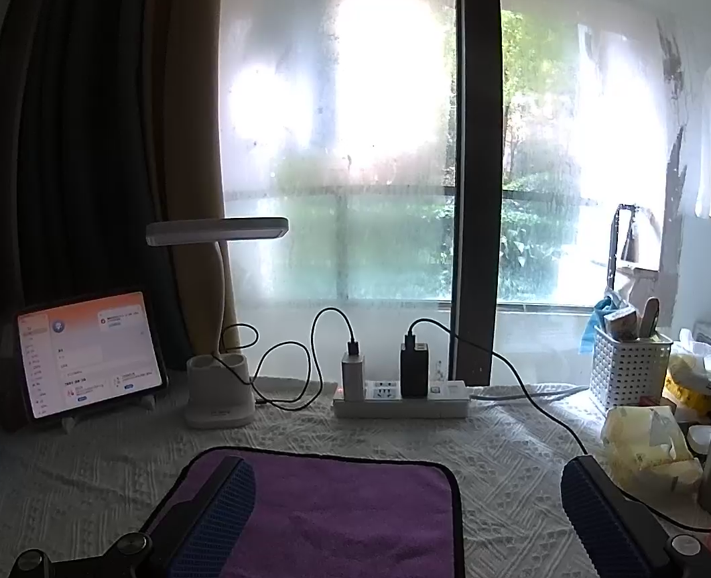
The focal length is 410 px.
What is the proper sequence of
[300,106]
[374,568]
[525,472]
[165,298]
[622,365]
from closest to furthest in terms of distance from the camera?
[374,568], [525,472], [622,365], [165,298], [300,106]

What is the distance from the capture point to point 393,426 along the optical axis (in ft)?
1.73

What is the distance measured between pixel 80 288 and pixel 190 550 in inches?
30.45

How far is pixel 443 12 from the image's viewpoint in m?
0.64

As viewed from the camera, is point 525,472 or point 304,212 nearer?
point 525,472

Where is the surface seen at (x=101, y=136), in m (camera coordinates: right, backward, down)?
(-0.442, -0.581, -0.273)

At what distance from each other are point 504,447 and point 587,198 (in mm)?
486

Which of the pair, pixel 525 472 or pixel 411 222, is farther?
pixel 411 222

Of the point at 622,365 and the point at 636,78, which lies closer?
the point at 622,365

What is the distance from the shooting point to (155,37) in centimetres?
52.2

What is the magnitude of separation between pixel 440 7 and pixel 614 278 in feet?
2.04

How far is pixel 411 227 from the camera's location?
2.394ft

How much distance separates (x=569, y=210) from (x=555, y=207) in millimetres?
30

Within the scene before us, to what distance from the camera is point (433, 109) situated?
2.243 ft

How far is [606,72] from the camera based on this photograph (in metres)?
0.60

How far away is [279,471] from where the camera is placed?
419 millimetres

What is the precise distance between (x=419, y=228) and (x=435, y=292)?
4.73 inches

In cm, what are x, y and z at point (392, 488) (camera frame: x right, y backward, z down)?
(3.4, -38.8, 20.4)

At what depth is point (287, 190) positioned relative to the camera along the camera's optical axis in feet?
2.40

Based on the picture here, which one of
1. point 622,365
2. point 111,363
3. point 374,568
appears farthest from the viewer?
point 111,363

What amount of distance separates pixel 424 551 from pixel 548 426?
0.29 metres

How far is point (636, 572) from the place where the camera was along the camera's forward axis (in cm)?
5.3

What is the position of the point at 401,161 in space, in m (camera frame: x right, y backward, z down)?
(0.077, -0.707, -0.227)
